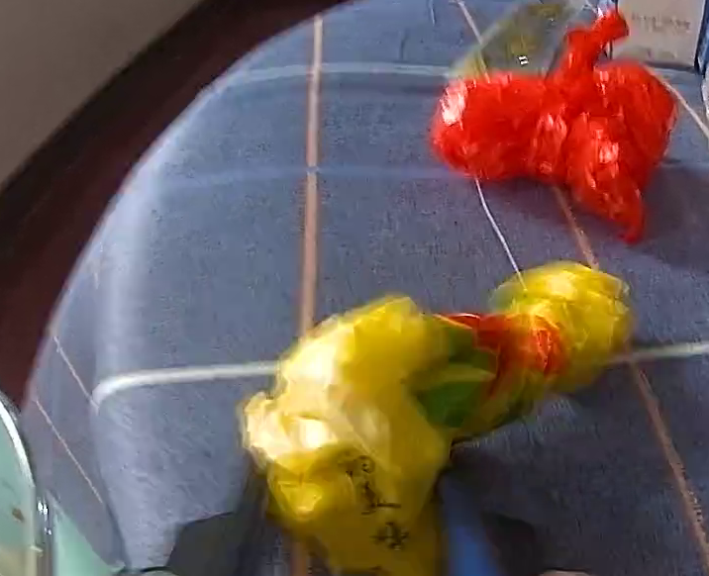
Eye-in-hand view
**Question:** Where in the image do you see a red plastic bag, and how far from the camera (in cm)?
**Answer:** (562, 123), 18.9 cm

**Question:** The spot at (238, 267) vs the spot at (192, 391): is the first one nearer the camera? Write 1 for yes and 0 for no.
**Answer:** 0

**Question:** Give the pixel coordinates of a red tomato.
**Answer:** Not in frame

**Question:** Is a crumpled yellow plastic bag visible? Write 1 for yes and 0 for no.
**Answer:** 1

**Question:** Estimate the distance between the camera and the spot at (119, 249).
**Answer:** 21.3 cm

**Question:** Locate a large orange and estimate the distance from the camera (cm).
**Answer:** Not found

